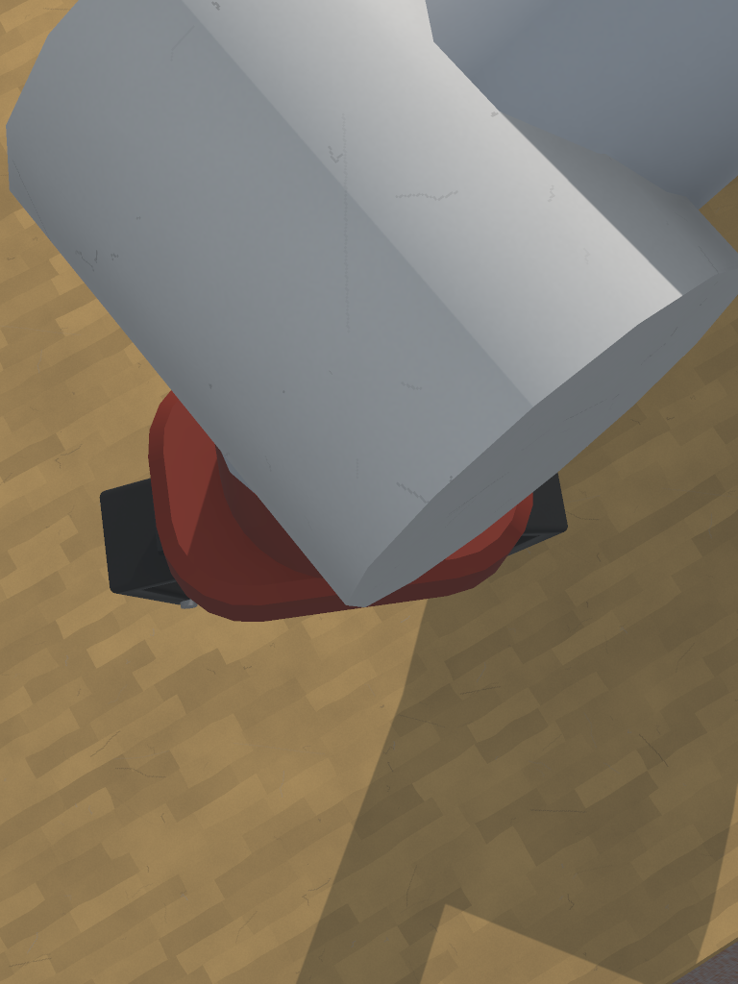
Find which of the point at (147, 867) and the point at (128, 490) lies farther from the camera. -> the point at (147, 867)
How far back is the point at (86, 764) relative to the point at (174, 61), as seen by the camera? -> 23.9 inches
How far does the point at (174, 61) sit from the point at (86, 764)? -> 25.7 inches
